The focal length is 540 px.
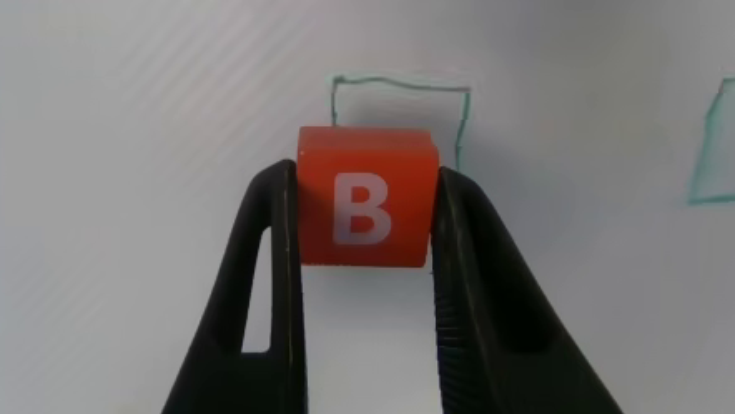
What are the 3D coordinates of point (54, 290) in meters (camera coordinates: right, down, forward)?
(-0.118, 0.031, 0.191)

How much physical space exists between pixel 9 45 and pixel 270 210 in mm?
108

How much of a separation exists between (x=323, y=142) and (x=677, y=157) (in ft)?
0.381

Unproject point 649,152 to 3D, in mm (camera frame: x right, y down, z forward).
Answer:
(84, -17, 170)

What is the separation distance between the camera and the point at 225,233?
0.595 ft

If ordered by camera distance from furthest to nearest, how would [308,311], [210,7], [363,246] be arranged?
1. [308,311]
2. [210,7]
3. [363,246]

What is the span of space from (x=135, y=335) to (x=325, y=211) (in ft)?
0.413

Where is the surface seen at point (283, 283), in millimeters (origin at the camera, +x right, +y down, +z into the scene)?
(-15, 13, 92)

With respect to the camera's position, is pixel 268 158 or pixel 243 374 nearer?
pixel 243 374

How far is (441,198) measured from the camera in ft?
0.378

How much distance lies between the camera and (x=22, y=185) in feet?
0.564

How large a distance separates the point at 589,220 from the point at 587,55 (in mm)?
54

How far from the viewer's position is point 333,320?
19.8 centimetres

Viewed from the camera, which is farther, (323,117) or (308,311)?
(308,311)

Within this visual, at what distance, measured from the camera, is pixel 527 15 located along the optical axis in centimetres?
15.1

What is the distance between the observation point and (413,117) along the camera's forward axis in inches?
6.45

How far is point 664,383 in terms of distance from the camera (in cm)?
21.3

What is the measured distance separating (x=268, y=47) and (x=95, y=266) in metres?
0.104

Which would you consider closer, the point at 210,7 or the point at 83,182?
the point at 210,7

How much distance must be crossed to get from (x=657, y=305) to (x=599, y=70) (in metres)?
0.089

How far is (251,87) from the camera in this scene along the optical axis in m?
0.159

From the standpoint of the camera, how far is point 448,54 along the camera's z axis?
15.6 cm

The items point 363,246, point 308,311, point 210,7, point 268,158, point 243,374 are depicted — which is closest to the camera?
point 243,374
